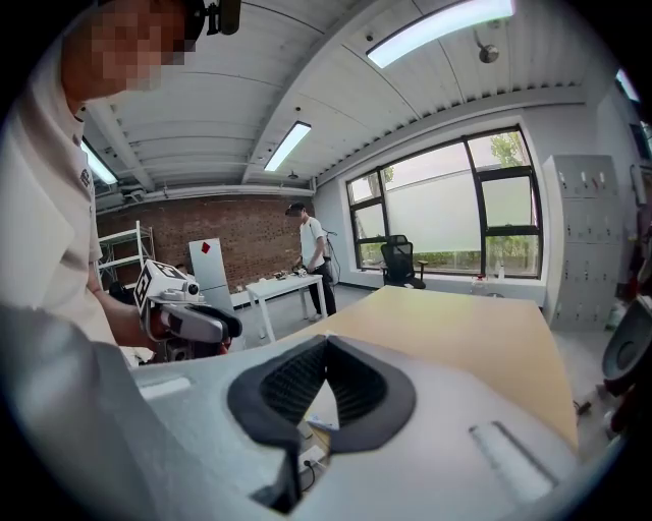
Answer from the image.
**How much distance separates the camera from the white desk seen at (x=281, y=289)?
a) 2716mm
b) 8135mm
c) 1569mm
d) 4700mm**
c

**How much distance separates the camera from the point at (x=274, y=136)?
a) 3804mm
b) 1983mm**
b

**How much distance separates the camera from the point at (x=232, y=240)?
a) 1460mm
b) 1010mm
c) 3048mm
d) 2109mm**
c

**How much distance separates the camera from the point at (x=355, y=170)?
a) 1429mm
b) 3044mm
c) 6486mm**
b

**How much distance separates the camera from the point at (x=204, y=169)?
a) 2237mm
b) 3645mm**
a

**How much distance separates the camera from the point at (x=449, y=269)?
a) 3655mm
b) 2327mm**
b

